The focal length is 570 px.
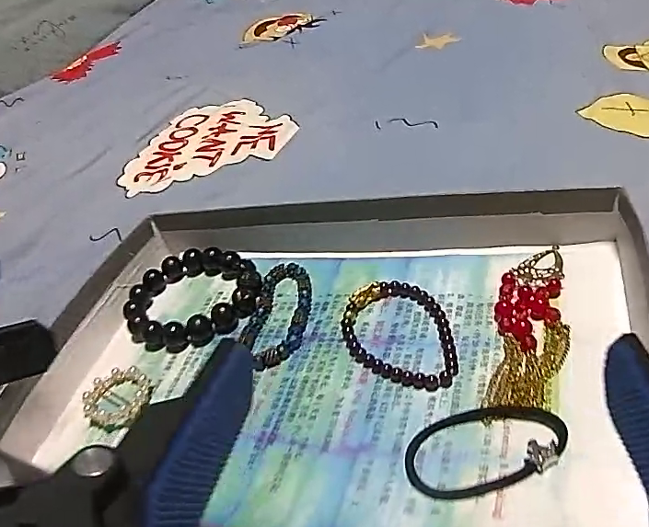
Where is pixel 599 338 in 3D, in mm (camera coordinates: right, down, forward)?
(120, 36, 228)

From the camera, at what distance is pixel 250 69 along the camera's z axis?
0.612 meters

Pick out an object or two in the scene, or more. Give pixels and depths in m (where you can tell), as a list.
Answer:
- dark blue bracelet (283, 312)
- purple bracelet (398, 337)
- pearl brooch (119, 395): 0.283 m
- grey shallow tray (633, 246): 0.232 m
- pillow (35, 5): 0.844 m
- black hair tie (484, 451)

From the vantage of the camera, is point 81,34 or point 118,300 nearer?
point 118,300

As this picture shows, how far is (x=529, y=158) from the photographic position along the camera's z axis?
0.354 m

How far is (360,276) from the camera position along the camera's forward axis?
1.017ft

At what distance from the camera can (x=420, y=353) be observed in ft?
0.843

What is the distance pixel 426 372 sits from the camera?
0.247 metres

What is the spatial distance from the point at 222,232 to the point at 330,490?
18.7cm

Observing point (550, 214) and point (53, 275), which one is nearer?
point (550, 214)

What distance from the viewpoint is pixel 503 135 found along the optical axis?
385 millimetres

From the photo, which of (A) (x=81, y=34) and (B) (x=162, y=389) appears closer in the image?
(B) (x=162, y=389)

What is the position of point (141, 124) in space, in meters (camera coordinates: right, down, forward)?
(-0.193, -0.138, 0.554)

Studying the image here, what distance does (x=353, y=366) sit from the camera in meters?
0.263

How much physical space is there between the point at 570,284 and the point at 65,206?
40.8 cm

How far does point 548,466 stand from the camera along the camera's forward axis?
191 mm

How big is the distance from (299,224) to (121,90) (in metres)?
0.439

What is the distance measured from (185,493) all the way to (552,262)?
0.237 metres
